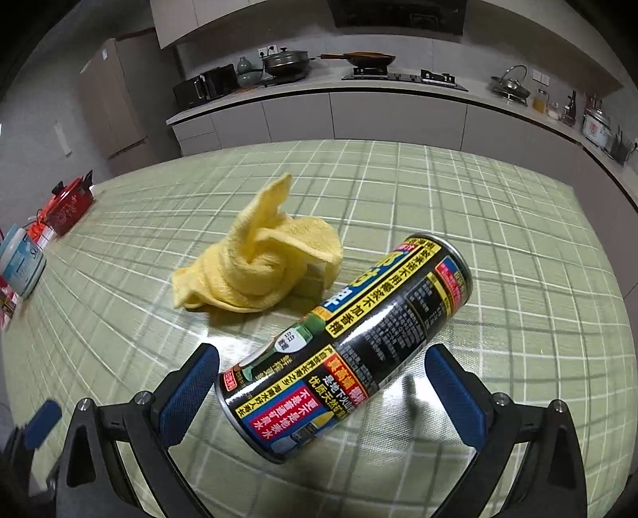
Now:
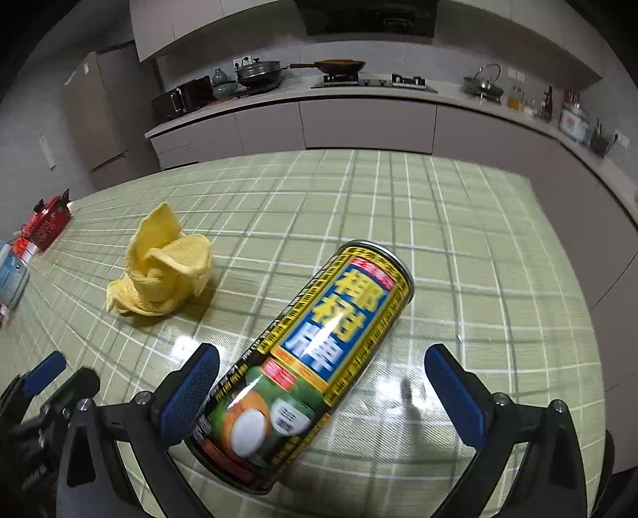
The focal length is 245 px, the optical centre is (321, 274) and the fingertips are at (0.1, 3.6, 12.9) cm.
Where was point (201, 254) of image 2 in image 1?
[326, 239]
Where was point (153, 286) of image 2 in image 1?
[266, 276]
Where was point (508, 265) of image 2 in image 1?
[558, 265]
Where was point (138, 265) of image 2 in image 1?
[245, 249]
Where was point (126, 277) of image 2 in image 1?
[203, 264]
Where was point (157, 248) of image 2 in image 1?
[271, 229]
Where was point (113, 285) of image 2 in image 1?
[180, 273]
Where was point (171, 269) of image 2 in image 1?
[303, 255]
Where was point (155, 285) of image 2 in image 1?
[268, 275]
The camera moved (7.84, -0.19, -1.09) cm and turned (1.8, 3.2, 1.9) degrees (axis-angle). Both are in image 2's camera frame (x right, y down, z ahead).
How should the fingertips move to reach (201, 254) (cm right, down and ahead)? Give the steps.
Same point in image 1: (326, 239)
Lens distortion: too large to triangulate
Depth by eye ≈ 15.0 cm
Right of the camera ≈ -8.0 cm
Down from the camera ≈ -1.4 cm
Offset = (right, down, depth) - fingertips = (-8.0, -1.4, 15.0) - (0.1, 3.6, 12.9) = (-8.1, -5.0, 2.1) cm
Would closing now pinch that exact spot? no
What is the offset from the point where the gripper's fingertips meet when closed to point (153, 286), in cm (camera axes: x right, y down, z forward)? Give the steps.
Same point in image 1: (266, 276)
Lens distortion: too large to triangulate
Depth by eye ≈ 14.3 cm
Right of the camera ≈ -11.8 cm
Down from the camera ≈ 0.8 cm
Offset = (right, down, depth) - fingertips = (-11.8, 0.8, 14.3) - (0.1, 3.6, 12.9) = (-11.9, -2.8, 1.4) cm
Would closing now pinch that exact spot? no
